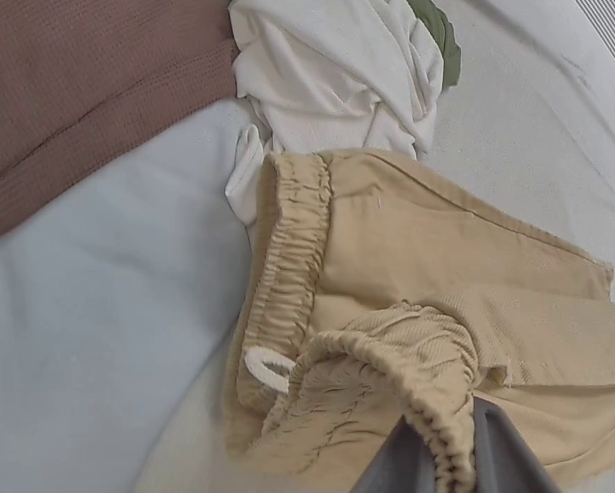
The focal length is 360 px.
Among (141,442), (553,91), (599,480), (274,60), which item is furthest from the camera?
(553,91)

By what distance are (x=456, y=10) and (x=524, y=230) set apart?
0.28m

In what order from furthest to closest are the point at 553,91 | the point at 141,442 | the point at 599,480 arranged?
the point at 553,91
the point at 599,480
the point at 141,442

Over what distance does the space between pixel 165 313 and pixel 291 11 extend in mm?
180

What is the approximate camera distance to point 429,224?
9.81 inches

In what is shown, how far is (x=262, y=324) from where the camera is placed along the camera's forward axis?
0.17 meters

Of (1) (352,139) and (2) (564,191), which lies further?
(2) (564,191)

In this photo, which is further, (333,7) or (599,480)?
(599,480)

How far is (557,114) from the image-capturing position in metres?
0.41

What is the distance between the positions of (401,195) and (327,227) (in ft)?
0.23

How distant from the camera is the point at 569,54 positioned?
504 mm

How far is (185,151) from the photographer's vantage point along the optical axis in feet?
0.63

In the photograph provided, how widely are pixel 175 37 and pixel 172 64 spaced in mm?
17

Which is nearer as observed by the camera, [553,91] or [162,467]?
[162,467]

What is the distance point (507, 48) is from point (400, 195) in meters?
0.34

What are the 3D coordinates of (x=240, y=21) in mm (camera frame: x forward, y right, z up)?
(201, -48, 130)

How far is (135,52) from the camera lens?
0.17 meters

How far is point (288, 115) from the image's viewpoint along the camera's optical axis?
0.680 ft

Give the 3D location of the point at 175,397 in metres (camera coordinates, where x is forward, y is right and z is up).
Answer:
(0.186, -0.070, -0.075)

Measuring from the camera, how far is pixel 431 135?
0.28m

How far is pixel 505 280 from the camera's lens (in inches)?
11.47

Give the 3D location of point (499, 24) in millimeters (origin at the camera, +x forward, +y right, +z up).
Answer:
(396, 245, 311)

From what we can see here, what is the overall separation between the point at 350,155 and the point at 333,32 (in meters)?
0.08
